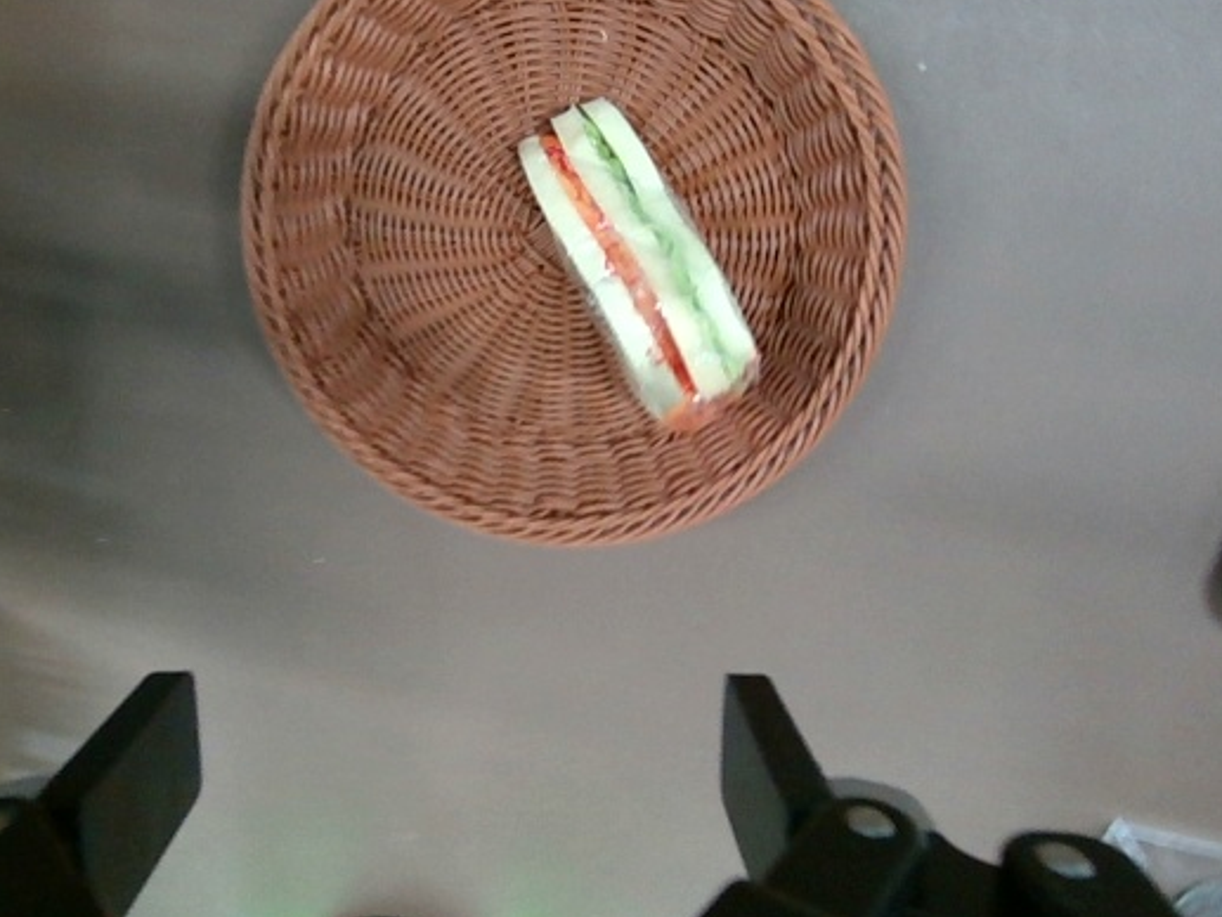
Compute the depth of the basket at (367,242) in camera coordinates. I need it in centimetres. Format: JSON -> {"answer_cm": 45.8}
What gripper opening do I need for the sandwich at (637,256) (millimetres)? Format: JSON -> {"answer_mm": 48}
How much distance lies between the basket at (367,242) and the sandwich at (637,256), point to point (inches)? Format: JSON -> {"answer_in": 6.1}
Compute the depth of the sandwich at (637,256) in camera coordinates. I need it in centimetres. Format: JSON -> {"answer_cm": 36.8}
